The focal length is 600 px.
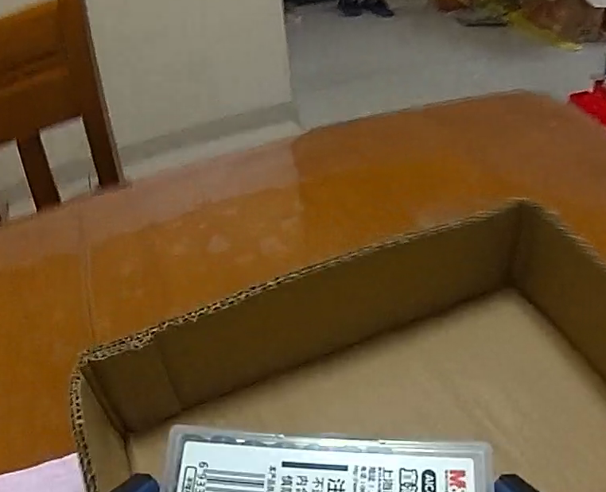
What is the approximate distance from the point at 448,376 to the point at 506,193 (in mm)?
209

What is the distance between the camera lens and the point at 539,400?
28.6cm

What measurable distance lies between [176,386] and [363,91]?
7.384 feet

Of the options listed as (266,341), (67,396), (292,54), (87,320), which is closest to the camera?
(266,341)

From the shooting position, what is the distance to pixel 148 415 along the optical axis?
285 millimetres

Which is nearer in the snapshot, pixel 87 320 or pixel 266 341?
pixel 266 341

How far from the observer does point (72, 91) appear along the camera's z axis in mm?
656

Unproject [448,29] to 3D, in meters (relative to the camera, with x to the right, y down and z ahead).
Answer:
(0.764, -1.201, 3.017)

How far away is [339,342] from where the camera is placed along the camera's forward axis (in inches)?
12.52

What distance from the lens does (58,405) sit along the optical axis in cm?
32.6

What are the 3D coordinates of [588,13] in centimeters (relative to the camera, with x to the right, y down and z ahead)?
(149.0, -130.8, 275.3)

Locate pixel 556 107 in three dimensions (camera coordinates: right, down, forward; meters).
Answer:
(0.264, -0.154, 0.579)

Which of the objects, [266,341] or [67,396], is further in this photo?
[67,396]

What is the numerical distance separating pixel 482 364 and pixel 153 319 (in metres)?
0.206

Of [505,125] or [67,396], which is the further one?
[505,125]

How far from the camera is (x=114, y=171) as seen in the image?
2.335 ft

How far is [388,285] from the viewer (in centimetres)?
31.1

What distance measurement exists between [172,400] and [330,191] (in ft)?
0.774

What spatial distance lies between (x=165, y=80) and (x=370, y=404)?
6.163ft

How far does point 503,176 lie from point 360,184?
12.1 cm

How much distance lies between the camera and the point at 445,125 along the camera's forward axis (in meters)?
0.548

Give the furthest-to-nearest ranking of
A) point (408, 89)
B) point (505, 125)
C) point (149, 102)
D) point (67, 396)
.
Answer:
point (408, 89) → point (149, 102) → point (505, 125) → point (67, 396)

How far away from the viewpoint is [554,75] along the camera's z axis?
8.293 ft
